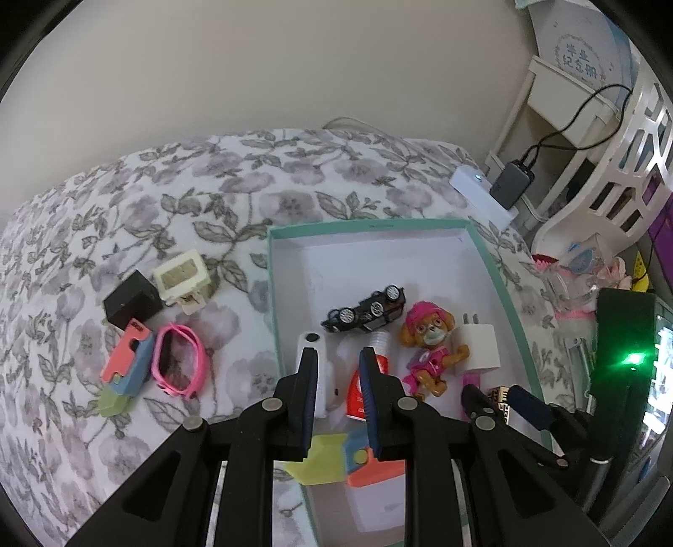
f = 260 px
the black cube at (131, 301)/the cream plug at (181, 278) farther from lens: the cream plug
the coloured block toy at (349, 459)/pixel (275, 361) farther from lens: pixel (275, 361)
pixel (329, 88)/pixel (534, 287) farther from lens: pixel (329, 88)
